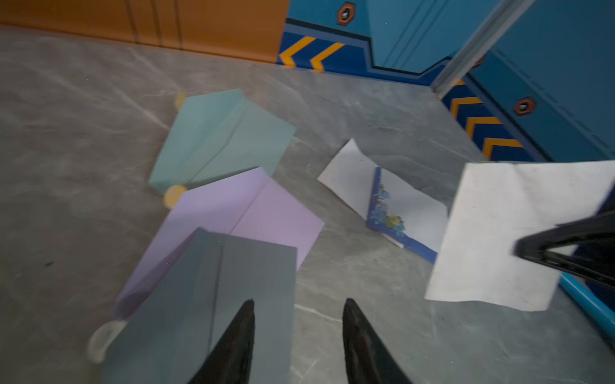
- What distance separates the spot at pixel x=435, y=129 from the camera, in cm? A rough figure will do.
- About 55 cm from the camera.
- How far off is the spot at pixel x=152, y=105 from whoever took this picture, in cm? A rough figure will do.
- Close to 32 cm.
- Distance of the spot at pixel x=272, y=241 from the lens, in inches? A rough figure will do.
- 11 in, roughly.
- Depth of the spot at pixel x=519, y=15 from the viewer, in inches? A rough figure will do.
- About 21 in from the camera.
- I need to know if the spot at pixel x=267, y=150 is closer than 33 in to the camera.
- Yes.
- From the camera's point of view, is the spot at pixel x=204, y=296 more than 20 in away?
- No.
